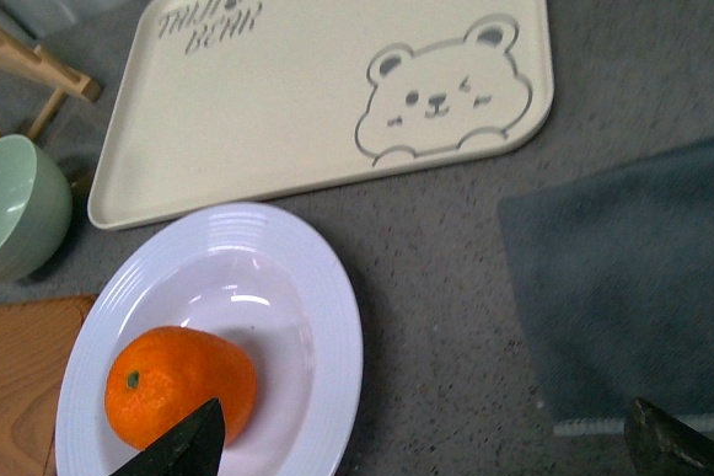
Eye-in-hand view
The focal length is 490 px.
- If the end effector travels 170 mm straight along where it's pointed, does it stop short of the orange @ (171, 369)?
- nope
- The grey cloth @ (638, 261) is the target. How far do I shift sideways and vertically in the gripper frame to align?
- 113 mm to the right / 27 mm down
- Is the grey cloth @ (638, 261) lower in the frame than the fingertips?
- nope
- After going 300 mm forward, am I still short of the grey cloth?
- nope
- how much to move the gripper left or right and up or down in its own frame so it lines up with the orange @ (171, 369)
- 108 mm to the left / 78 mm down
